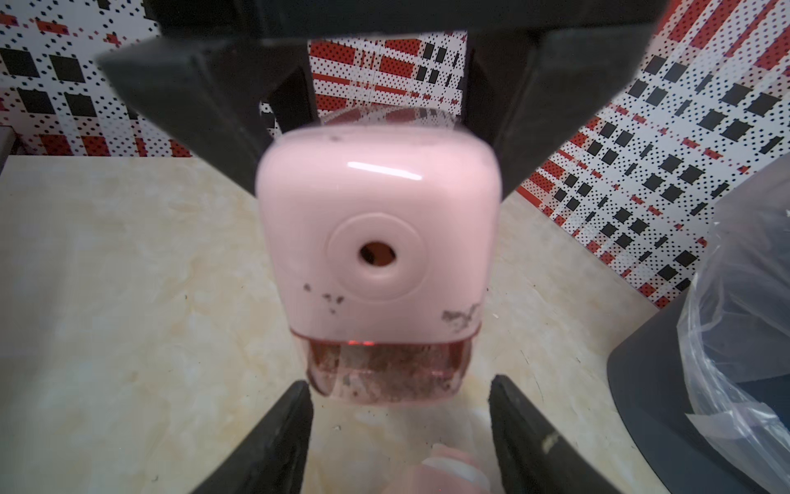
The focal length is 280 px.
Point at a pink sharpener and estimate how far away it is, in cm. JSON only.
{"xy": [379, 199], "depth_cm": 5.4}
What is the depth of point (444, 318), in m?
0.067
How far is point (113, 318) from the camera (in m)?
0.197
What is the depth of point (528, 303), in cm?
35.5
